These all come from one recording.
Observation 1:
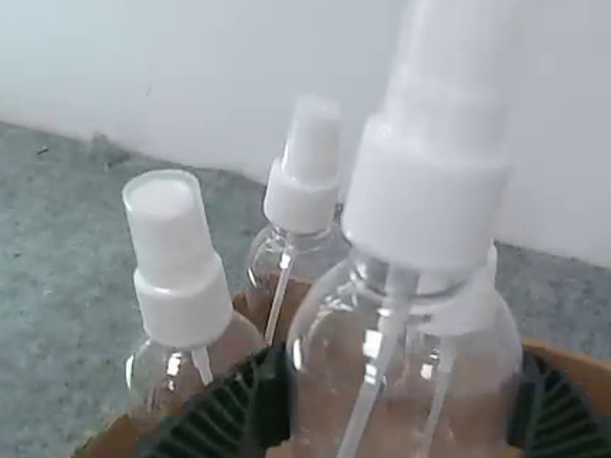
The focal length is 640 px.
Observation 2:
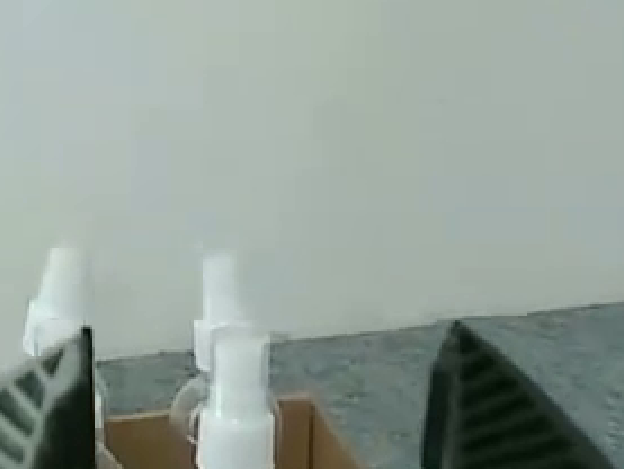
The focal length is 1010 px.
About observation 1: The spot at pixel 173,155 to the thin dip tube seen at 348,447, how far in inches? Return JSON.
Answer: {"estimate_in": 15.8}
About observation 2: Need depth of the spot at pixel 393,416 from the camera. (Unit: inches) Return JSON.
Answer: {"estimate_in": 21.8}
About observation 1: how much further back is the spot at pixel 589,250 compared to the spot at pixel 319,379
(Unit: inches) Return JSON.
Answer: {"estimate_in": 10.3}
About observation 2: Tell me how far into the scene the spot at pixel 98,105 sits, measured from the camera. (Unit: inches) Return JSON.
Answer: {"estimate_in": 21.4}
